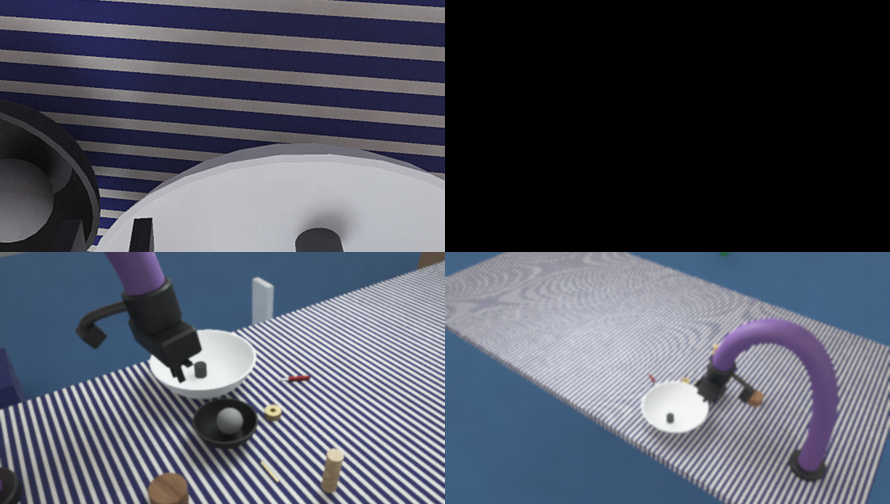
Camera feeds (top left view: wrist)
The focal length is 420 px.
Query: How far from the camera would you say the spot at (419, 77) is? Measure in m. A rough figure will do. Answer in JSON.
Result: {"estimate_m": 0.18}
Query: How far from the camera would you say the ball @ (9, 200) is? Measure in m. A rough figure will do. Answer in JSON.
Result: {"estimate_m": 0.18}
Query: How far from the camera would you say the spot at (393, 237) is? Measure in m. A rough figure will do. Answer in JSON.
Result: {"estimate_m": 0.22}
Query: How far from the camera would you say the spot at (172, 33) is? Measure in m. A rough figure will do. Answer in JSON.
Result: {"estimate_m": 0.18}
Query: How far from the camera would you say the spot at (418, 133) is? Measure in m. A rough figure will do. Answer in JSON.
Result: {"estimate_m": 0.20}
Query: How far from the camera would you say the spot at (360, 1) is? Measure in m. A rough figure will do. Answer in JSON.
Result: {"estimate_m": 0.17}
